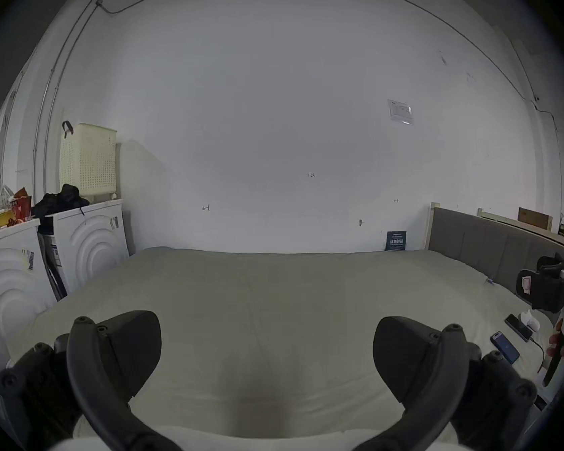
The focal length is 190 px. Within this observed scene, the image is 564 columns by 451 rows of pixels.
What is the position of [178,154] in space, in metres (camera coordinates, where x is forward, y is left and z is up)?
(1.027, 0.641, 0.450)

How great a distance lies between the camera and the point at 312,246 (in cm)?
118.8

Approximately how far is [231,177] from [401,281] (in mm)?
1061

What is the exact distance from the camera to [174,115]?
96.6cm

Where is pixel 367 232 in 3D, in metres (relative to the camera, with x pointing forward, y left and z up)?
(1.192, -0.568, -0.044)

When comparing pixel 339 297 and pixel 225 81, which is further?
pixel 225 81

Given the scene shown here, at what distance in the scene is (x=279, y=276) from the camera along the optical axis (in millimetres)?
823

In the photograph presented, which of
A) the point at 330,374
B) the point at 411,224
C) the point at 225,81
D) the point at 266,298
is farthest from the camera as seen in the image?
the point at 411,224

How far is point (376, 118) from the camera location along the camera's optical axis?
1.038 metres

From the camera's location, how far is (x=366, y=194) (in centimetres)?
114.2

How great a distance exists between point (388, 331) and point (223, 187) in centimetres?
112.5

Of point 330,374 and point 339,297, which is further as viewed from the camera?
point 339,297

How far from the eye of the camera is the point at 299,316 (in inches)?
21.59

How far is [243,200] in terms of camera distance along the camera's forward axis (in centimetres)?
111.0

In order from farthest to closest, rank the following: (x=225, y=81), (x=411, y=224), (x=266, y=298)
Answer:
1. (x=411, y=224)
2. (x=225, y=81)
3. (x=266, y=298)

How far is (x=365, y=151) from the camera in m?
1.083

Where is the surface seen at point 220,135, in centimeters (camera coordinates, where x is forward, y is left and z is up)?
(102.0, 36.1, 54.4)

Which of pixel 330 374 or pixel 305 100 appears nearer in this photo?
pixel 330 374

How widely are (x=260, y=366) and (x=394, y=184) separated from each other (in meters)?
1.275

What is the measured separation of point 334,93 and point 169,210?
4.284ft

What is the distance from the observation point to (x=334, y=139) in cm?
106.0

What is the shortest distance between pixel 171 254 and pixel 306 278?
31.20 inches

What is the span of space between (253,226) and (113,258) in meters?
0.936
